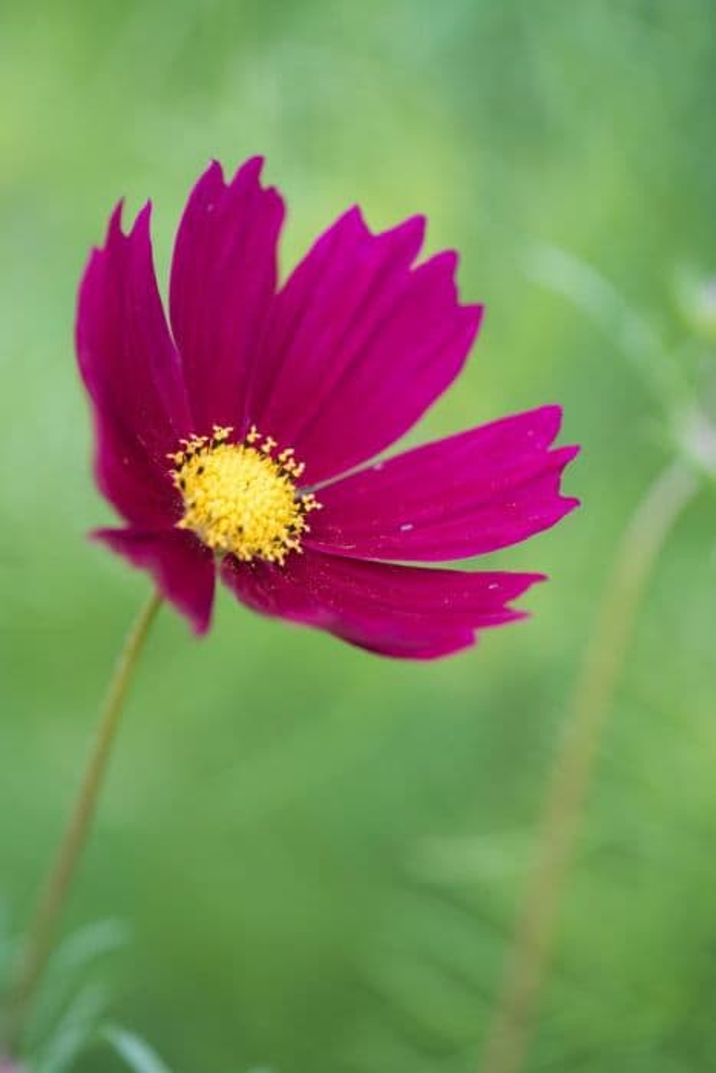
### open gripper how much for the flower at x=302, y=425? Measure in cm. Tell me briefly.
The flower at x=302, y=425: about 6.1 cm.

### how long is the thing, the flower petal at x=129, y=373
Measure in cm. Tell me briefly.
About 3.3 cm, I think.

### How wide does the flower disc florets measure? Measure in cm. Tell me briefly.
Close to 1.7 cm.

